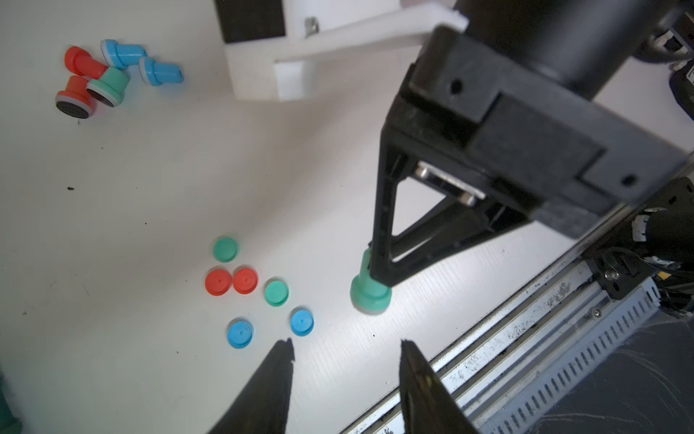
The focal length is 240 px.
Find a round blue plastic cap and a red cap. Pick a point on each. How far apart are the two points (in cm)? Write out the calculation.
Round blue plastic cap: pixel (239, 336), depth ≈ 26.5 cm
Red cap: pixel (218, 282), depth ≈ 26.7 cm
Gap in the image plane ≈ 6.0 cm
Depth gap = 26.7 - 26.5 = 0.2 cm
Straight-line distance = sqrt(gap in the image plane^2 + depth gap^2) = sqrt(6.0^2 + 0.2^2) = 6.0 cm
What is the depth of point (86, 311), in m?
0.253
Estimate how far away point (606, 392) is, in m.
0.309
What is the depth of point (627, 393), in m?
0.311
